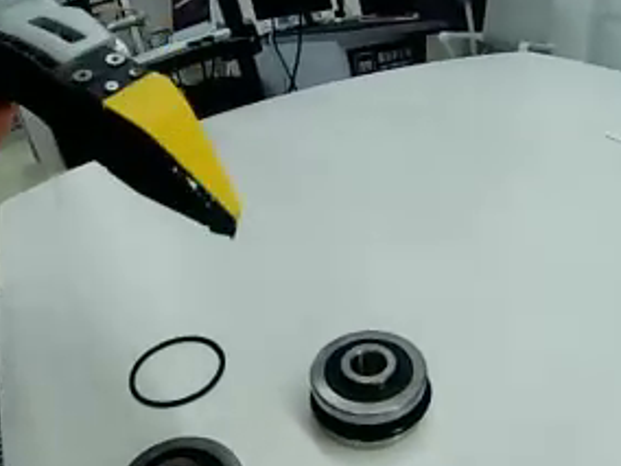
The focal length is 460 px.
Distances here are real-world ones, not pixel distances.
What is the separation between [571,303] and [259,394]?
15.5 centimetres

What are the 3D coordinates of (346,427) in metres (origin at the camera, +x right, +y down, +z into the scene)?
(0.014, 0.062, 0.142)

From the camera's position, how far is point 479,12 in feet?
6.916

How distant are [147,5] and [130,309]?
200.06 inches

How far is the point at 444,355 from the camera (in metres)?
0.180

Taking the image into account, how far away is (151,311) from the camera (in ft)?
0.756

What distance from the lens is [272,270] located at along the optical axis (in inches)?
9.87

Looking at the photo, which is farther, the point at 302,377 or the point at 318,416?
the point at 302,377

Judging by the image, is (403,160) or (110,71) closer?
(110,71)

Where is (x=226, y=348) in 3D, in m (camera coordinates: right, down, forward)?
(-0.037, 0.051, 0.198)

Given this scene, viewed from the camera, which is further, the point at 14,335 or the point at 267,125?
the point at 267,125

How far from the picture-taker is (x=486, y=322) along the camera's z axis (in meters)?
0.194

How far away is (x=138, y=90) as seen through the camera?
114mm

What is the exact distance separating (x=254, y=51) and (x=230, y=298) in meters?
0.706

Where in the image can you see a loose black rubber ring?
(180, 373)

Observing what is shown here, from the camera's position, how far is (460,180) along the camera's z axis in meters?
0.331

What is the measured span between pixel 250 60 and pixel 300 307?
74.7 centimetres

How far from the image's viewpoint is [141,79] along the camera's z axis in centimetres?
11.6
